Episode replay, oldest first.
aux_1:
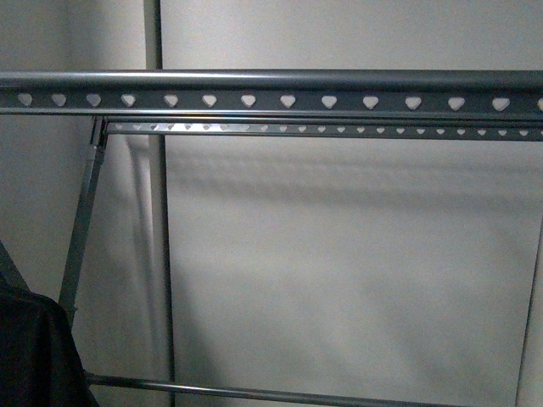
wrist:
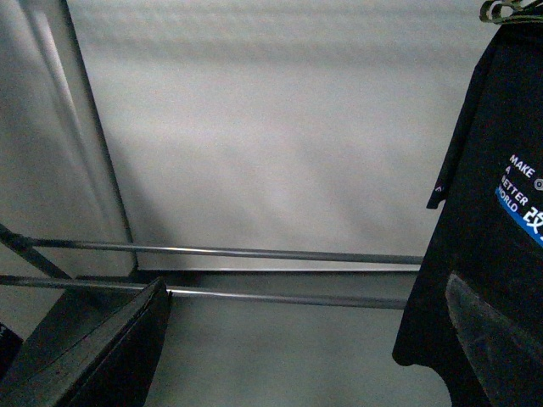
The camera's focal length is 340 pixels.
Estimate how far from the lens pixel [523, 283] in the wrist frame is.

Roughly 50.0 centimetres.

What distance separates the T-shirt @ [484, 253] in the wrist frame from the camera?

Roughly 57.0 centimetres.

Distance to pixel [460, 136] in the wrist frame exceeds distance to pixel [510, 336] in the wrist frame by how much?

Roughly 49.2 centimetres.

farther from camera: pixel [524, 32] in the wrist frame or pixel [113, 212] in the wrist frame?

Pixel [113, 212] in the wrist frame.

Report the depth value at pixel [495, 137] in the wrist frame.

Roughly 51.6 centimetres.

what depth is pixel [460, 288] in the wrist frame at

Roughly 9.2 centimetres.

